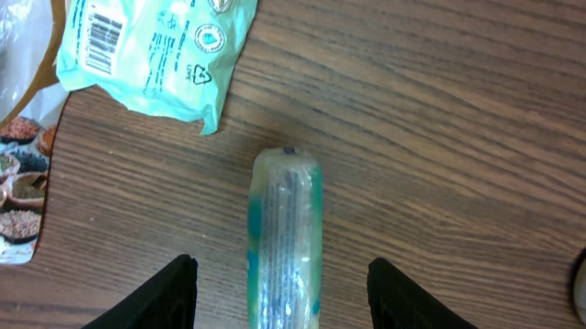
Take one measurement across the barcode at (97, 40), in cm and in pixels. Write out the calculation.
True size ≈ 1.4 cm
Edges: (87, 38), (118, 44)
Apparent size = √((118 - 87)² + (44 - 38)²) = 32 px
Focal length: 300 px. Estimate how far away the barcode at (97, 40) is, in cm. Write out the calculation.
Distance from the camera = focal length · true size / apparent size = 300 · 1.4 / 32 = 13.1 cm
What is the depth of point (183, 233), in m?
0.16
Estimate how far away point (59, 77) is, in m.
0.14
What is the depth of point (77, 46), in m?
0.13
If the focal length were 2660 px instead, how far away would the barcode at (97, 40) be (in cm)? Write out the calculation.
Distance from the camera = focal length · true size / apparent size = 2660 · 1.4 / 32 = 116.4 cm
